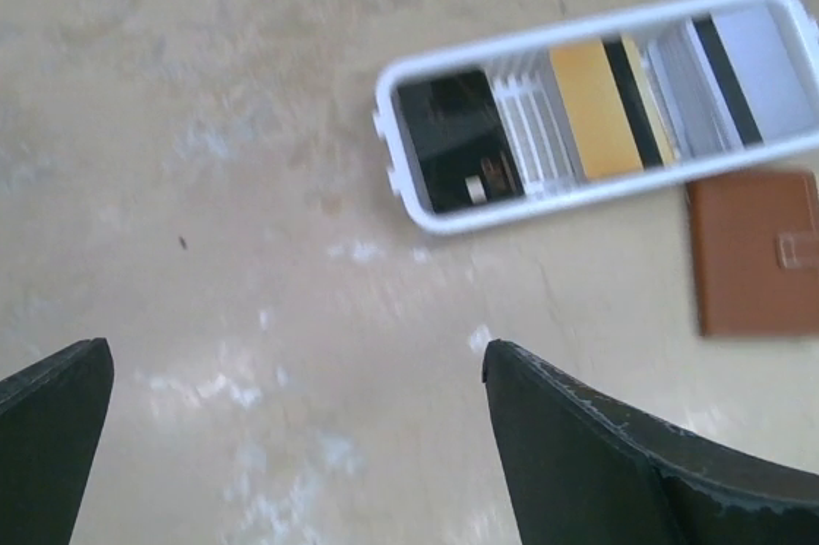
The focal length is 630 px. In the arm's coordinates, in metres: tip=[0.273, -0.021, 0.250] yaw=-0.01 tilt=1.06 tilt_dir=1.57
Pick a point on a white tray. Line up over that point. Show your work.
White tray: pixel (768, 29)
Where the gripper would land: (318, 373)
Offset right in the picture ~ 0.278 m
Offset up in the picture ~ 0.207 m
Picture right, in the arm's axes = (cos(yaw), sin(yaw)) = (cos(-0.01), sin(-0.01)) = (1.000, -0.010)
Picture up, in the arm's axes = (-sin(yaw), cos(yaw)) = (0.010, 1.000)
Move = offset right * picture right + offset up * picture up = 0.278 * (1.000, -0.010) + 0.207 * (0.010, 1.000) = (0.280, 0.204) m
New position = tip + move = (0.273, -0.021) + (0.280, 0.204) = (0.553, 0.183) m
Distance to move = sqrt(0.280**2 + 0.204**2) = 0.346 m
Lined up already (within 0.02 m)? 0.346 >= 0.02, so no
